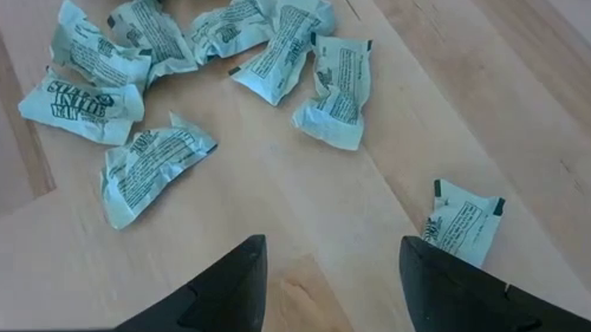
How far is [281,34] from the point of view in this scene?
0.595ft

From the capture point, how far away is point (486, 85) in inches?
7.07

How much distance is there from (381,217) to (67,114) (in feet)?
0.48

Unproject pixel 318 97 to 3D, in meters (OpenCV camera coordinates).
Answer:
(0.010, -0.030, 0.172)

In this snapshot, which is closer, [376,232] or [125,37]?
[376,232]

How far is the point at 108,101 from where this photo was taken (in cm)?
17.7

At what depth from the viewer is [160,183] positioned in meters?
0.16

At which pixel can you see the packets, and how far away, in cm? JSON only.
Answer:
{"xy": [141, 167], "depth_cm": 16.4}

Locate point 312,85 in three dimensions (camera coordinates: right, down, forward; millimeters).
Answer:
(8, -37, 182)

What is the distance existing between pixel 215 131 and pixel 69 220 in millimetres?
74

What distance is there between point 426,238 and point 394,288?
0.96 inches

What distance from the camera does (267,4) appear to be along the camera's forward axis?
194 millimetres

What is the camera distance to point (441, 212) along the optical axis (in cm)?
15.5

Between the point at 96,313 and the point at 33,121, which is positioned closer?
the point at 96,313

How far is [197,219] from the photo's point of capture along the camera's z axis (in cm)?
16.3

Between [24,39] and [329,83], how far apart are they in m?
0.16

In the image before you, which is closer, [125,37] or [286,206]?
[286,206]

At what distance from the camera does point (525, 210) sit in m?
0.16
